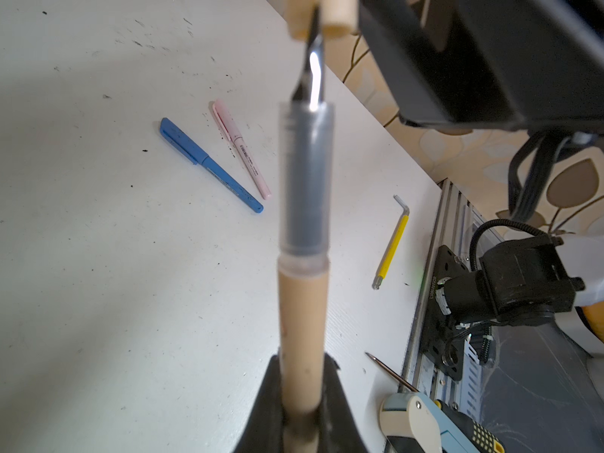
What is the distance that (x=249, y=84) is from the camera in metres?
0.377

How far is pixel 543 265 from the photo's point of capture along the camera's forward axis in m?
0.283

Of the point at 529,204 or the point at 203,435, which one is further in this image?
the point at 203,435

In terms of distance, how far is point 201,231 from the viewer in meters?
0.251

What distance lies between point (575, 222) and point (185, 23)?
0.798 meters

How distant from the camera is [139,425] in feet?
0.575

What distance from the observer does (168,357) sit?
0.198 metres

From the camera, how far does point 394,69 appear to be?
0.240 feet

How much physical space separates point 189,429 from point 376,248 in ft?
0.950

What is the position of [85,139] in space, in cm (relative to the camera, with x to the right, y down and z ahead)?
(-20.0, -7.5, 23.1)

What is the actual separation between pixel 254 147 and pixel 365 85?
37.4 cm

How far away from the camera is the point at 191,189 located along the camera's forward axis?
26.4cm

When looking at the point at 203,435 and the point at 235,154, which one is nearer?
the point at 203,435

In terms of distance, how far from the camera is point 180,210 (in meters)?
0.249

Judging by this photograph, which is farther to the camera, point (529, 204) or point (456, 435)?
point (456, 435)

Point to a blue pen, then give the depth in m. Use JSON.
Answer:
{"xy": [210, 165], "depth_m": 0.277}

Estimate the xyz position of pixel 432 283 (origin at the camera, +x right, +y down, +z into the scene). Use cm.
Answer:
(20.6, 8.4, 39.9)

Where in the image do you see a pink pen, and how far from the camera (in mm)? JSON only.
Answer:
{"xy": [241, 148], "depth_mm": 309}

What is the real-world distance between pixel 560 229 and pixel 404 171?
1.227 feet
